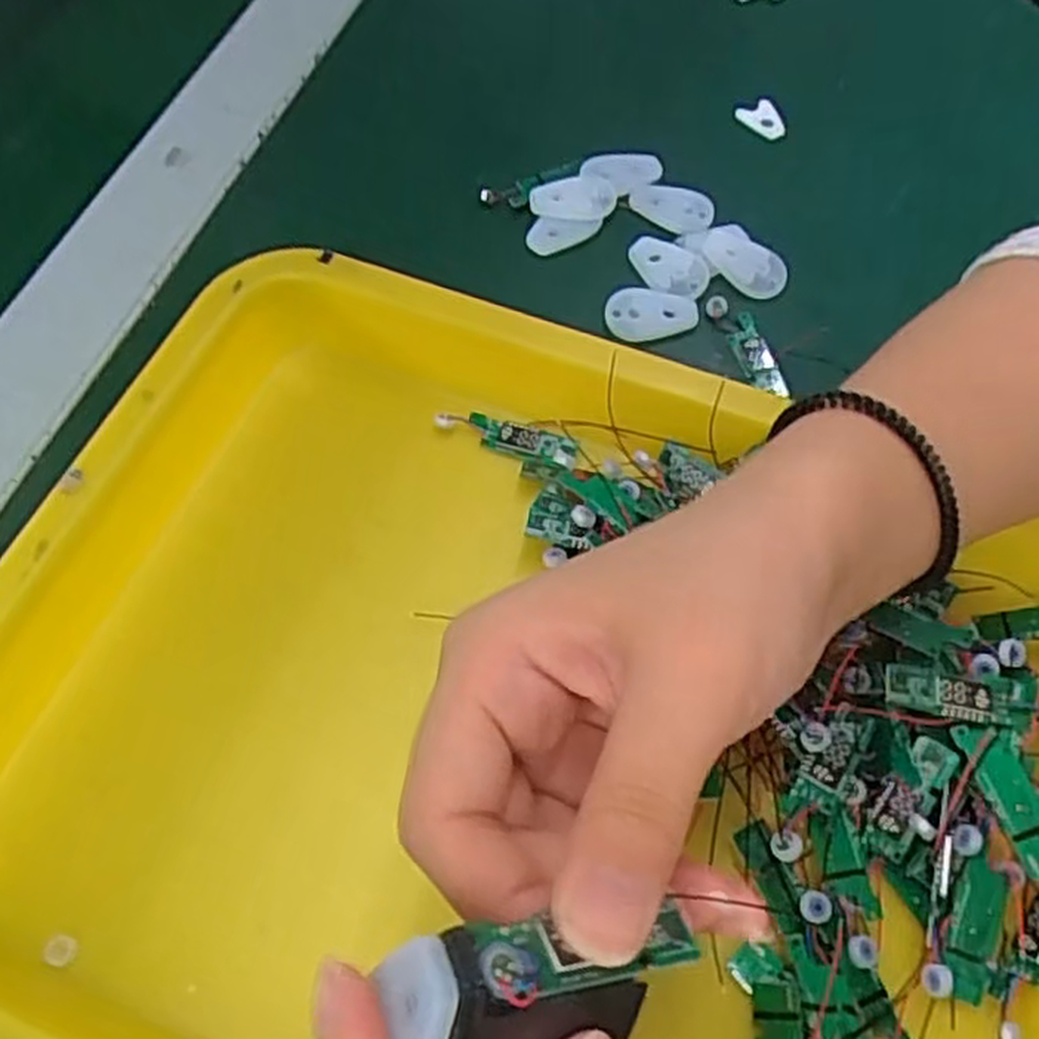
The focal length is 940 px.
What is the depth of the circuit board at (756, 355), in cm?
36.3
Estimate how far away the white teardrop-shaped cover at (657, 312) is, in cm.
36.7
